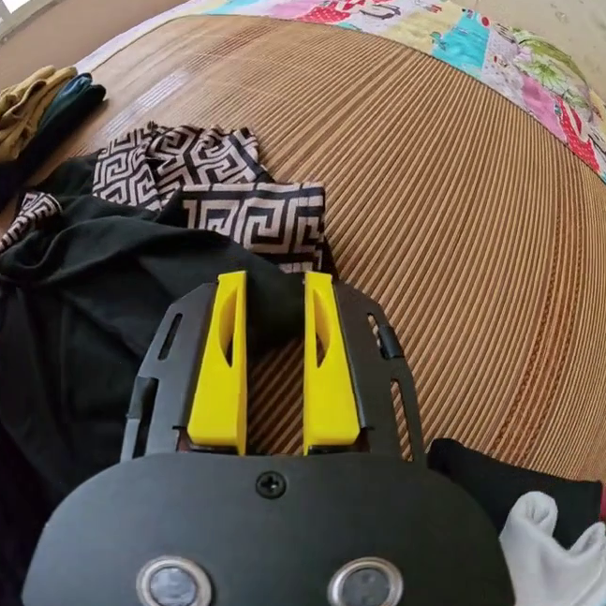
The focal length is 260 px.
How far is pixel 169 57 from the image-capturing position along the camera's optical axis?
0.33 metres

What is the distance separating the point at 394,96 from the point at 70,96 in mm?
535

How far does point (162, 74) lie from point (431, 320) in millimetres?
557

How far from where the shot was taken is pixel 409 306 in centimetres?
20.9

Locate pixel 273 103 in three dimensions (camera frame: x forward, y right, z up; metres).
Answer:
(0.273, -0.032, 0.251)

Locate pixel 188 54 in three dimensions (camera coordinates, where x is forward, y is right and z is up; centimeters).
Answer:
(33.0, -20.4, 47.2)

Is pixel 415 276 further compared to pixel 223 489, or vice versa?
pixel 415 276

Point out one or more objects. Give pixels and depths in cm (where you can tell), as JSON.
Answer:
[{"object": "mustard garment", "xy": [8, 115]}, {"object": "black long sleeve", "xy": [93, 292]}, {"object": "colourful sheet", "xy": [477, 34]}, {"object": "black-and-white patterned garment", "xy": [232, 199], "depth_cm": 19.7}, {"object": "striped bamboo mat", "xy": [477, 199], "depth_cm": 23.9}]

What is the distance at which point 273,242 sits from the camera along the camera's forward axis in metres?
0.19

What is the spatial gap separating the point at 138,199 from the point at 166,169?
0.04 meters

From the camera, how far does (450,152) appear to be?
259mm

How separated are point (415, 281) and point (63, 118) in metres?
0.58

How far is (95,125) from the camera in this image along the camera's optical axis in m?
0.29

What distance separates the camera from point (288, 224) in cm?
19.2

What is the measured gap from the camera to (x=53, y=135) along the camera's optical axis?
260 millimetres

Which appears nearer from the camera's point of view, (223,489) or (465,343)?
(223,489)

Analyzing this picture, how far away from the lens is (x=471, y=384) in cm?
19.3

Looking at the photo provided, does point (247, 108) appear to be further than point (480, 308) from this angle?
Yes
